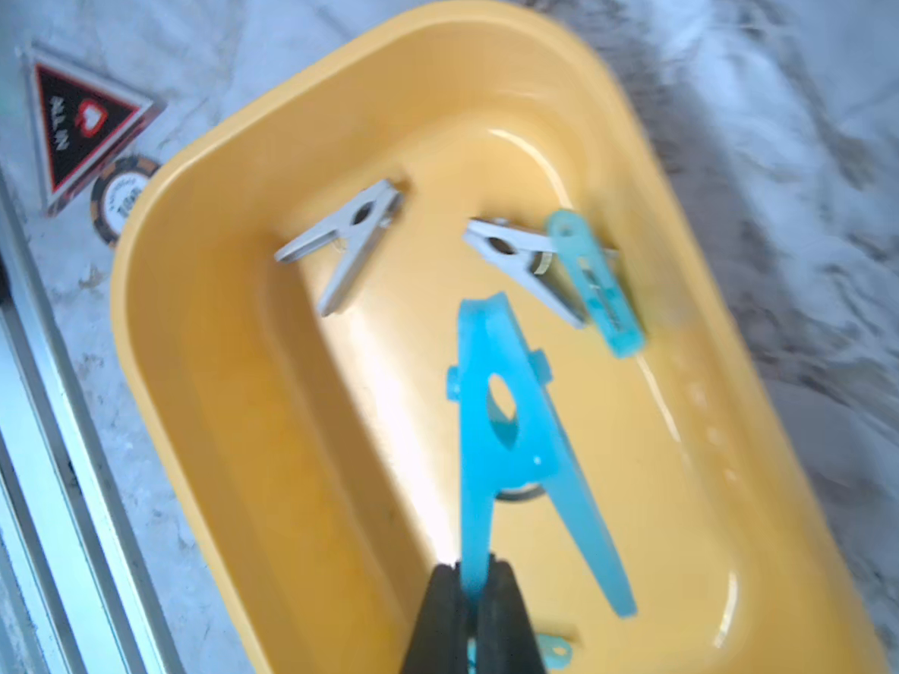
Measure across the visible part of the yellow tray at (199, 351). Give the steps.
Real size ≈ 16.6 cm
Edges: (218, 583), (743, 342)
Size in the image = √((743 - 218)² + (583 - 342)²) = 578 px
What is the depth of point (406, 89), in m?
0.168
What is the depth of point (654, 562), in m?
0.200
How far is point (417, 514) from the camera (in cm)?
21.2
